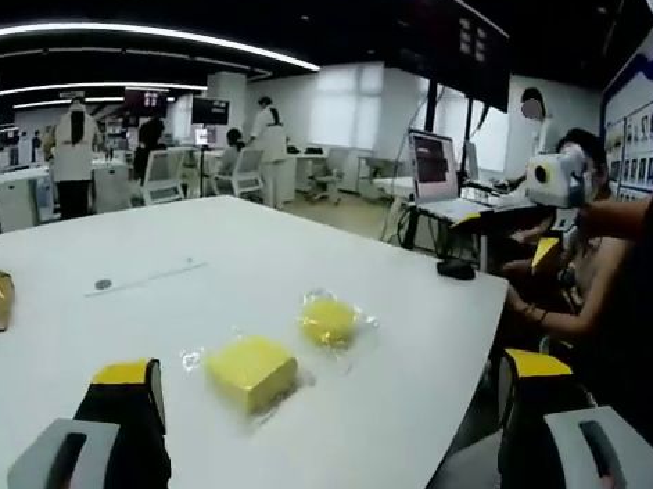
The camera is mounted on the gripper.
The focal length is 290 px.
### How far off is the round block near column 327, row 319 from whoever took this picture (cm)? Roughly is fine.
Roughly 40 cm from the viewpoint.

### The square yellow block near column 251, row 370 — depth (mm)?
Depth: 291 mm.

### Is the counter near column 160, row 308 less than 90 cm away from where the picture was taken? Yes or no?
Yes.

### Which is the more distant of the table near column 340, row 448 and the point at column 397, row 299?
The point at column 397, row 299 is the farther one.

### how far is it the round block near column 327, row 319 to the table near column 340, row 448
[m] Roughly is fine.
It comes to 0.19 m.

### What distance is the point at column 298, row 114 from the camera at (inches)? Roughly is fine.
It's about 223 in away.

